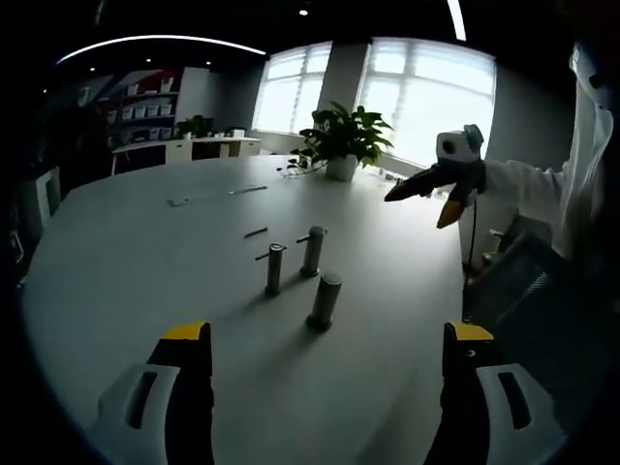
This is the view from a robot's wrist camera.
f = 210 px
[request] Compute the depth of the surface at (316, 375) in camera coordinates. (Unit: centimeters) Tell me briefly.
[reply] Measured from the camera, the surface at (316, 375) is 15.1 cm away.
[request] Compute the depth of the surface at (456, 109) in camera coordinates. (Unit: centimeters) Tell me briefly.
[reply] Measured from the camera, the surface at (456, 109) is 168.1 cm away.
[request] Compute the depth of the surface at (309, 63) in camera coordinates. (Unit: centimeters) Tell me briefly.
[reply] Measured from the camera, the surface at (309, 63) is 262.8 cm away.
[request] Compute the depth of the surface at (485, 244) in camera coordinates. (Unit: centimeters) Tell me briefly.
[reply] Measured from the camera, the surface at (485, 244) is 188.6 cm away.
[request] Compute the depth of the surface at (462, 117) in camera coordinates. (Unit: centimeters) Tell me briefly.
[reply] Measured from the camera, the surface at (462, 117) is 167.6 cm away.
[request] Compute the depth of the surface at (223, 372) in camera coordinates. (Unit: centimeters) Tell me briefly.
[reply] Measured from the camera, the surface at (223, 372) is 13.1 cm away.
